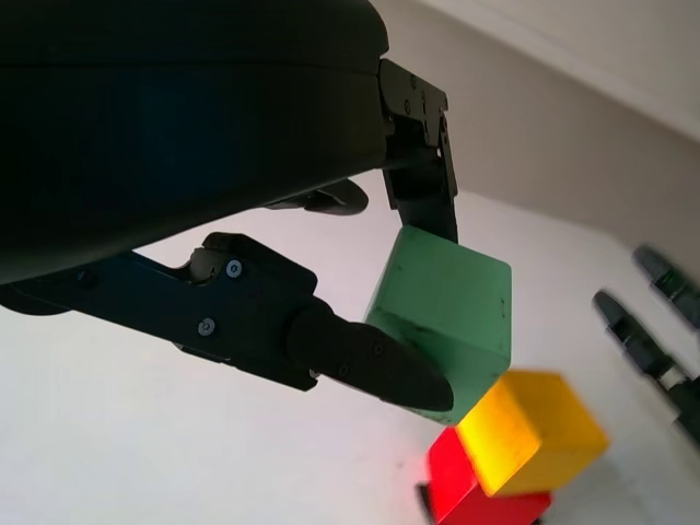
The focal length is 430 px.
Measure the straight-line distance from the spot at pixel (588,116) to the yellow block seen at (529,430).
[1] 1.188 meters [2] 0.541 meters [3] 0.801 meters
2

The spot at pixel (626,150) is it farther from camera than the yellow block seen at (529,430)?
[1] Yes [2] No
1

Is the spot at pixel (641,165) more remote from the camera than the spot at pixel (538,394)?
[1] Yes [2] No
1

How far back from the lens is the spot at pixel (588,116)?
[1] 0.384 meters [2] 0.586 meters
2

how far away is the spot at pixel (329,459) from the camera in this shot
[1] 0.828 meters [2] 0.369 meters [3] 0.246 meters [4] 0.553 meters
3

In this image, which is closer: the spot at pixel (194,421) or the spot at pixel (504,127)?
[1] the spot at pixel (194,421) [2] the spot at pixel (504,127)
1

